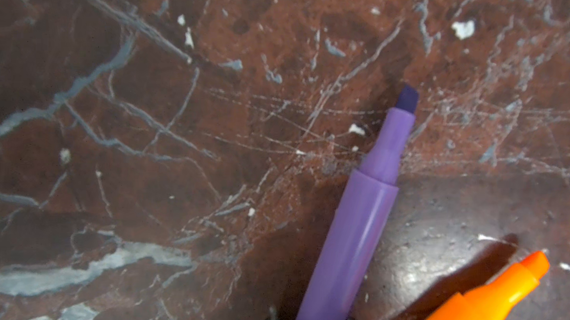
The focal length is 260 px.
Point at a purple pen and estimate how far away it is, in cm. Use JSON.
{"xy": [369, 195], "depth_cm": 7.5}
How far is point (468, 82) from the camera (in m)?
0.08
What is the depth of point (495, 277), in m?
0.09
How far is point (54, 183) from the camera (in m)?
0.09
